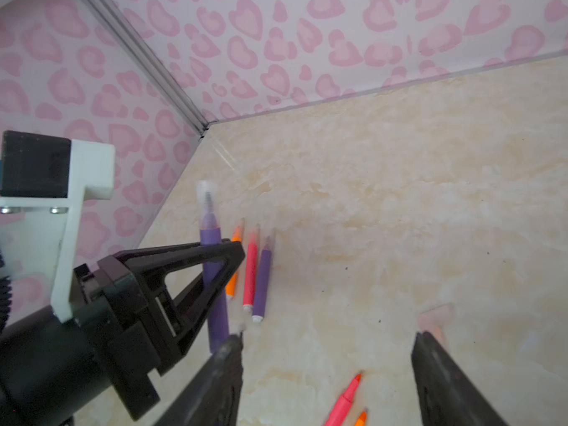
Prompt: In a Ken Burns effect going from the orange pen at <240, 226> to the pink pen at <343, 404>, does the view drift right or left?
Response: right

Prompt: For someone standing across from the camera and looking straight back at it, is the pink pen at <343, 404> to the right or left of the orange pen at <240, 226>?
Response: left

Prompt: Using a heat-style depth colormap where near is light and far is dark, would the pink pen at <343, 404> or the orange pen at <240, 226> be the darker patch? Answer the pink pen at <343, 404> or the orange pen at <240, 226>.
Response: the orange pen

